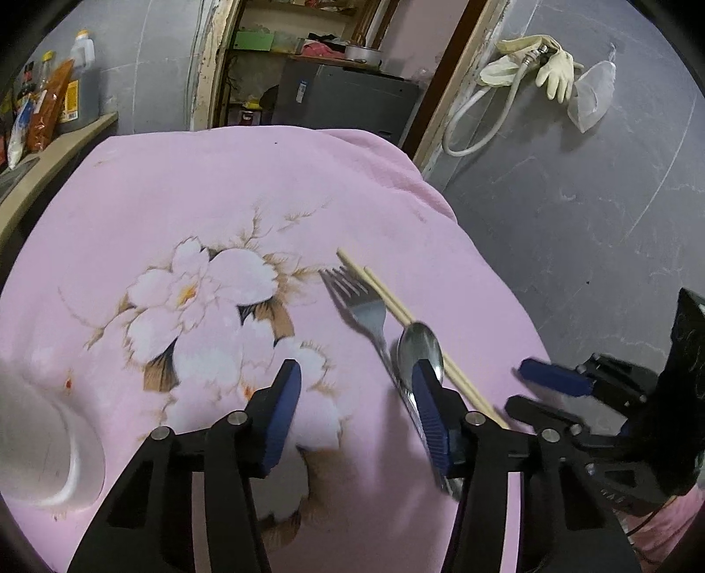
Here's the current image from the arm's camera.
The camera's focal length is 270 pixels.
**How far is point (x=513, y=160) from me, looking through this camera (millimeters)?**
approx. 641mm

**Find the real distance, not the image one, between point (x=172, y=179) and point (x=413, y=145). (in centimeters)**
approx. 86.4cm

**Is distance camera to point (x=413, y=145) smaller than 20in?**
no

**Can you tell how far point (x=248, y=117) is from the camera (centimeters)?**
approx. 123.2cm

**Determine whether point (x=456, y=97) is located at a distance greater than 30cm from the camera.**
yes

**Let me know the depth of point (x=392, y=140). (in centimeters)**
approx. 110.5cm

